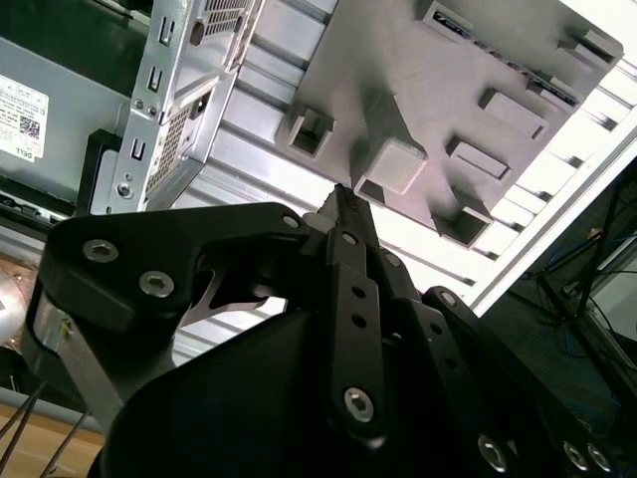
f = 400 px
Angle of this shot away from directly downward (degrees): 32
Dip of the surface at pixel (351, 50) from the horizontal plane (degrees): 1
